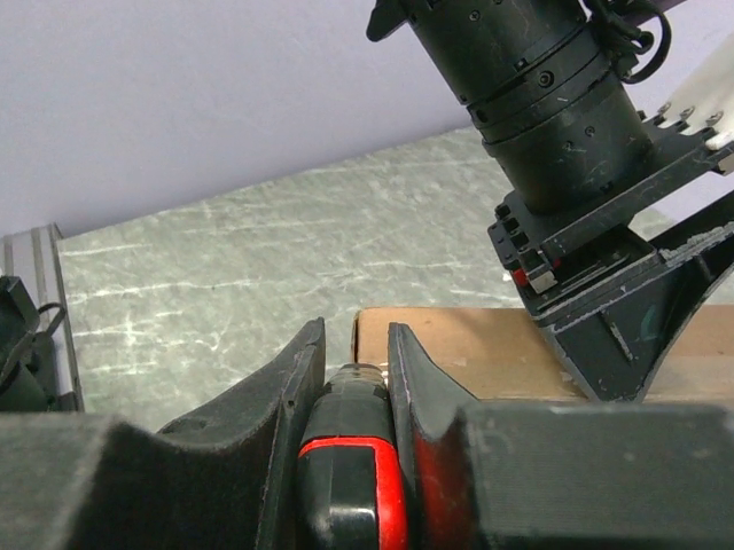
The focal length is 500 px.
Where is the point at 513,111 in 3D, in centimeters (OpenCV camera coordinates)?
(5.5, -6.2, 18.6)

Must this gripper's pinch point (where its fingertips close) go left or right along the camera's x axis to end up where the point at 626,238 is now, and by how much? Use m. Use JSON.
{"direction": "right", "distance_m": 0.103}

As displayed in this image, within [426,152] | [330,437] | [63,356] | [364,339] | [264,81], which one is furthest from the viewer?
[426,152]

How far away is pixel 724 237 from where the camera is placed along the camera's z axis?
17.3cm

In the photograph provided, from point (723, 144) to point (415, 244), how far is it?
433mm

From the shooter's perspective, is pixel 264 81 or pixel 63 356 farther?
pixel 264 81

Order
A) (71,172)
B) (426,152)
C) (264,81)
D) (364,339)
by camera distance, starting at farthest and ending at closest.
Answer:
1. (426,152)
2. (264,81)
3. (71,172)
4. (364,339)

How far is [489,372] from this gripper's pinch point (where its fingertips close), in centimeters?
10.7

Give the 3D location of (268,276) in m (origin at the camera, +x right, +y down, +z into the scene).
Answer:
(-0.109, 0.002, 0.559)

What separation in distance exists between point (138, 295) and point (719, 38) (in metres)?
0.697

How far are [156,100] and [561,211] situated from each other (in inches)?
21.45

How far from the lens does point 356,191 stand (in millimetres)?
688

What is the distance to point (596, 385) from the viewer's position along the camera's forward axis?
21.3 cm

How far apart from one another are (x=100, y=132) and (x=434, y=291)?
16.89 inches

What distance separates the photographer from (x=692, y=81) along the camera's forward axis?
0.686ft

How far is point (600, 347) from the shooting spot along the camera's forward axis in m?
0.202

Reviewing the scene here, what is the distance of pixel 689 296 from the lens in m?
0.191

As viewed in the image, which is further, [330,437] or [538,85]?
[538,85]

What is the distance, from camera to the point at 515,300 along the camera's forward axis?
1.741 feet

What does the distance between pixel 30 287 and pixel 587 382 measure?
1.869 feet

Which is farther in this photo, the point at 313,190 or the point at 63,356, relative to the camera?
the point at 313,190

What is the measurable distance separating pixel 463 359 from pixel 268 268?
36.9 cm

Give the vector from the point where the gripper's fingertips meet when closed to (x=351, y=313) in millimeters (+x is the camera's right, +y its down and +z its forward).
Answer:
(-14, 22, 369)

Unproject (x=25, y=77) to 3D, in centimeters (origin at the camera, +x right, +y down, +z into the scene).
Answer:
(-35.3, -20.5, 51.9)

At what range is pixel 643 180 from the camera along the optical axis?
0.593 feet

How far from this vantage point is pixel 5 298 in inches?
13.32

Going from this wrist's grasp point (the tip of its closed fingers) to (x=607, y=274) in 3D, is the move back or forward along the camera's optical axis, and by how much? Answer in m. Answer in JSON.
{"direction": "forward", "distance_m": 0.035}
